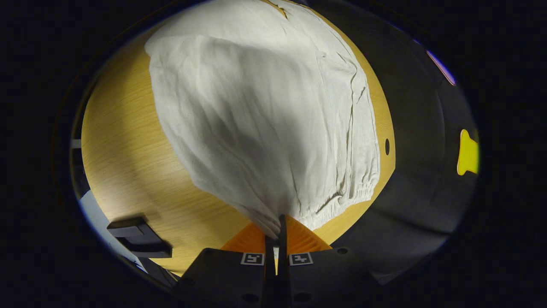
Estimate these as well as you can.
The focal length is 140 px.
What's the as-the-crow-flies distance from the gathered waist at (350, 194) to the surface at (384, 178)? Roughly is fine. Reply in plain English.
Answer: Measured point to point, the gathered waist at (350, 194) and the surface at (384, 178) are 11 inches apart.
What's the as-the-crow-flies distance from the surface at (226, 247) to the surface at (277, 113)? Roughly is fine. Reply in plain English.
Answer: Measured point to point, the surface at (226, 247) and the surface at (277, 113) are 5 inches apart.
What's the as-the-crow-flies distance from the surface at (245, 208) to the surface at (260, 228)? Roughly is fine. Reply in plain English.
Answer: Measured point to point, the surface at (245, 208) and the surface at (260, 228) are 1 inch apart.
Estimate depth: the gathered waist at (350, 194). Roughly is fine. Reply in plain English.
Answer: Relative to the camera, the gathered waist at (350, 194) sits at a depth of 8 inches.
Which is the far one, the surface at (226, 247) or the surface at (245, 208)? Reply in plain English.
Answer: Looking at the surface at (226, 247) and the surface at (245, 208), the one further back is the surface at (245, 208).
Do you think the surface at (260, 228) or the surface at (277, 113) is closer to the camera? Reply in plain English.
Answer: The surface at (260, 228) and the surface at (277, 113) differ in depth, and the closer of them is the surface at (260, 228).
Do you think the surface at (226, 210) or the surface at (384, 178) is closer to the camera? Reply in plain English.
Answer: Checking the surface at (226, 210) against the surface at (384, 178), the one with less depth is the surface at (226, 210).
